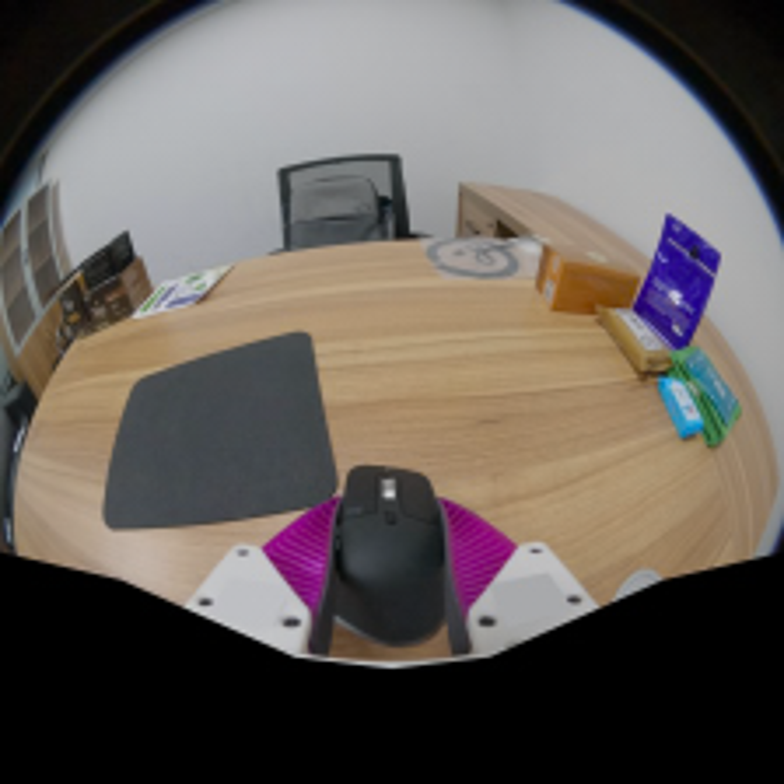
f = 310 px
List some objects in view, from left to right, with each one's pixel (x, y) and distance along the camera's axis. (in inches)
white printed paper: [187, 292]; 17.9 in
dark gray mouse pad: [239, 432]; 9.6 in
black office chair: [327, 201]; 30.7 in
orange cardboard box: [572, 278]; 12.8 in
brown package: [628, 330]; 11.4 in

